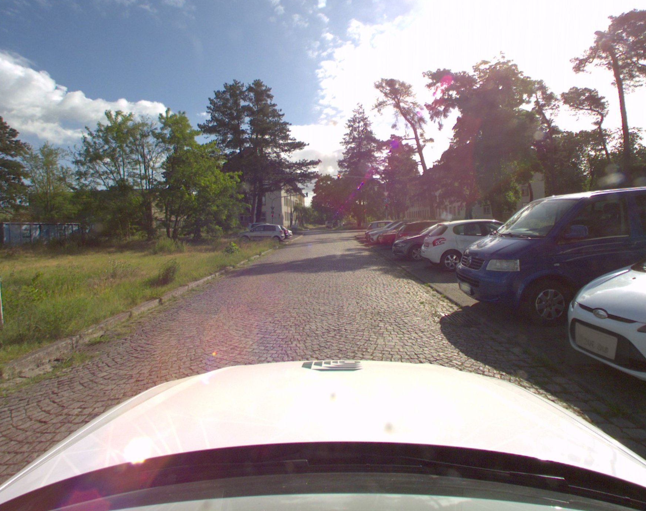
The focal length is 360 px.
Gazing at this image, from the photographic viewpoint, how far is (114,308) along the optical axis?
6541 mm

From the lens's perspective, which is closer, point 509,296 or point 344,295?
point 509,296

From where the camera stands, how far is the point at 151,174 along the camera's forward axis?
28.4 meters

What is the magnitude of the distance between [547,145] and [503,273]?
66680mm

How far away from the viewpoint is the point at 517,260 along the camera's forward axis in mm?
5209

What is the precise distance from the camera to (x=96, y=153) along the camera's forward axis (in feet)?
78.3

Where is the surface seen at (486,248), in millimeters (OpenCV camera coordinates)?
(2634, -123, 5730)

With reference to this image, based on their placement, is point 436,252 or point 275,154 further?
point 275,154

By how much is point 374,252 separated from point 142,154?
20286mm

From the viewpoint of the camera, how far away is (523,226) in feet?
18.8

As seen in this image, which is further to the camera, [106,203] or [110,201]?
[110,201]

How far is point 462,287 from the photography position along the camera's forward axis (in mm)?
6196

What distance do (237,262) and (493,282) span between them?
1067 cm

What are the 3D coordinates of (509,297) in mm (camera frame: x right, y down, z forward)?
(2737, 600, 5268)

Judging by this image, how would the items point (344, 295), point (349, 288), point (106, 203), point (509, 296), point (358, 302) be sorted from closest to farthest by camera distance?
point (509, 296) → point (358, 302) → point (344, 295) → point (349, 288) → point (106, 203)

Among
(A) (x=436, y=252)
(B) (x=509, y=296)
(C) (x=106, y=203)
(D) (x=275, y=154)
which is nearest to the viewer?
(B) (x=509, y=296)

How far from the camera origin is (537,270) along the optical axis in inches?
203

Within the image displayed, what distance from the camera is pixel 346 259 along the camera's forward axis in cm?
1446

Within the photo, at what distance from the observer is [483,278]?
5.52 meters

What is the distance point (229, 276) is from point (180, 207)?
19.0m

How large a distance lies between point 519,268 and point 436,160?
96.0ft

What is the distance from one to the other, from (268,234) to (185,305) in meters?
21.3

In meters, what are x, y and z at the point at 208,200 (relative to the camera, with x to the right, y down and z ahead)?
(-8.41, -4.05, 26.07)
